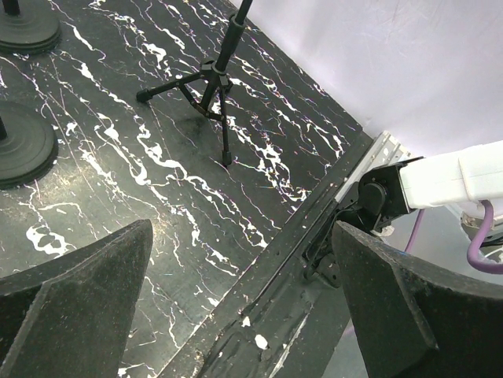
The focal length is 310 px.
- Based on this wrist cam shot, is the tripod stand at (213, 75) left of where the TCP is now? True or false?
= true
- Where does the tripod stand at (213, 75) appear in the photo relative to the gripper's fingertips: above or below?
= above
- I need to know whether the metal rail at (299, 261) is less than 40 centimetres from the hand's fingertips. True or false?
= true
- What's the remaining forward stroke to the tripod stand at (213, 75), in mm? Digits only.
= 294
